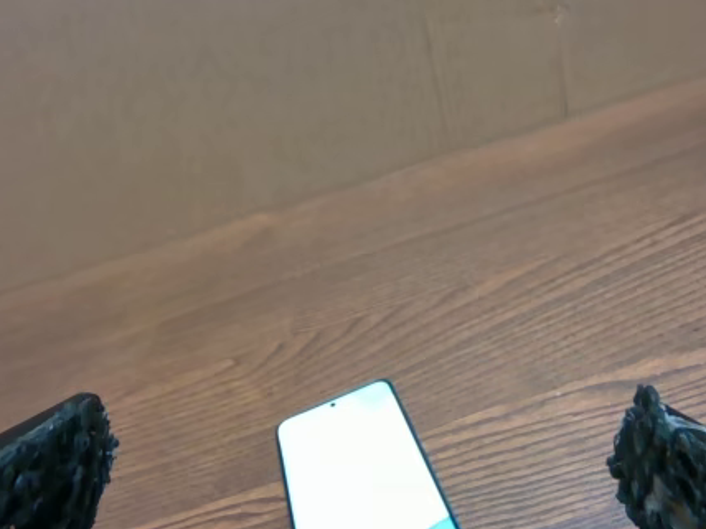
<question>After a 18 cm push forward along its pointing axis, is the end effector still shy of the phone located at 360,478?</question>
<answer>no</answer>
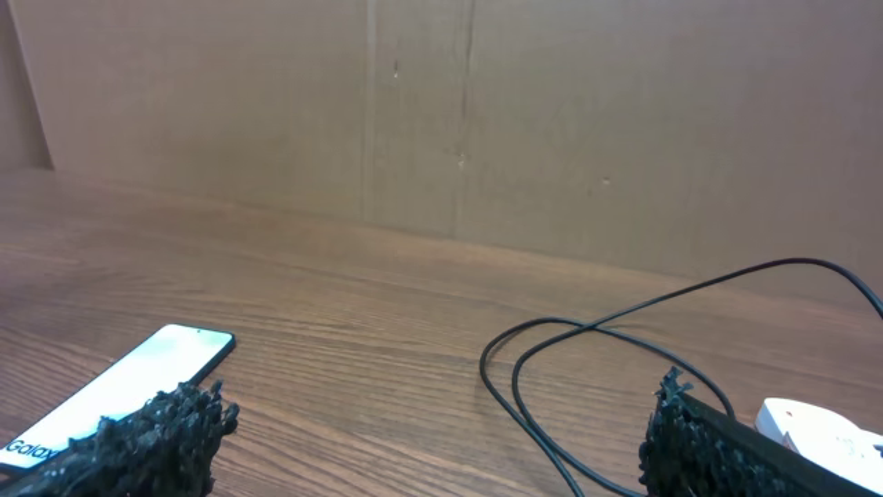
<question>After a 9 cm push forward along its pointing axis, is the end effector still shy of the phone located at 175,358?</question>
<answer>yes</answer>
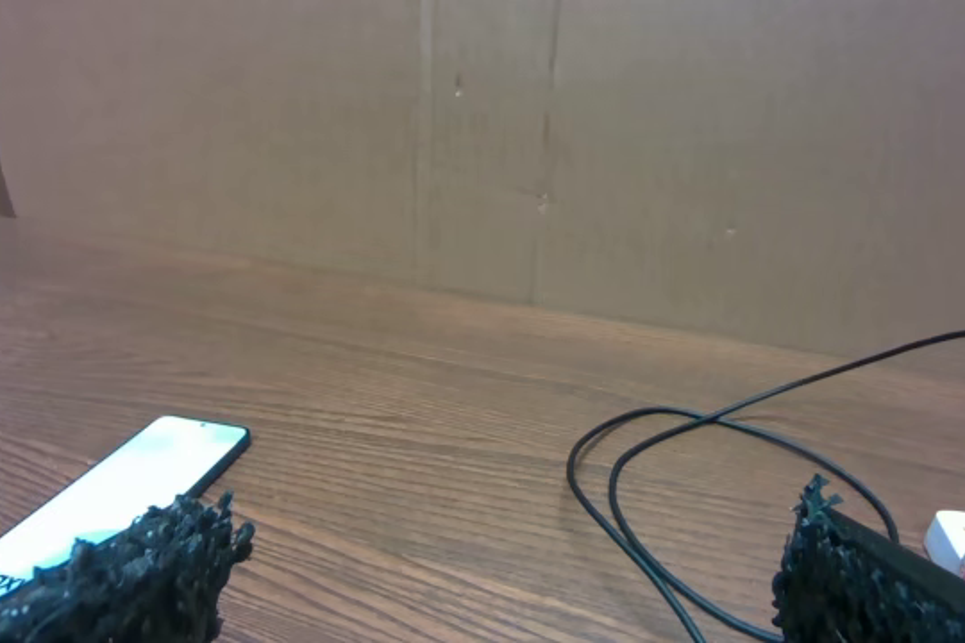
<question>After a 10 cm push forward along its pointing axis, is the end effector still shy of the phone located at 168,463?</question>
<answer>yes</answer>
